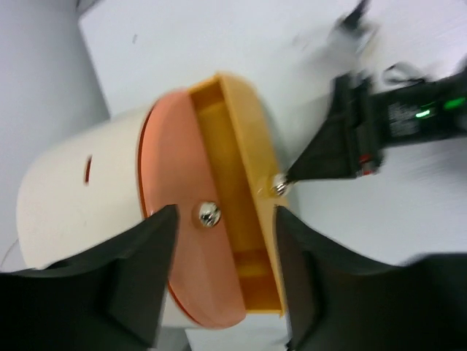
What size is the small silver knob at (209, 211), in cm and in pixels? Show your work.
True span ≈ 2.0 cm
Endpoints: (209, 202), (209, 227)
Span in pixels = 227 − 202 = 25 px
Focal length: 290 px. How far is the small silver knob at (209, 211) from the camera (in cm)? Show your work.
Distance from the camera = focal length × true span ÷ span in pixels = 290 × 2.0 ÷ 25 = 23.2 cm
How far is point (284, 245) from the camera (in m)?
0.11
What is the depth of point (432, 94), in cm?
24.2
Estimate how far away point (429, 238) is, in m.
0.35
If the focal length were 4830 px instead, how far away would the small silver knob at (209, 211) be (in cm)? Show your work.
Distance from the camera = focal length × true span ÷ span in pixels = 4830 × 2.0 ÷ 25 = 386.4 cm
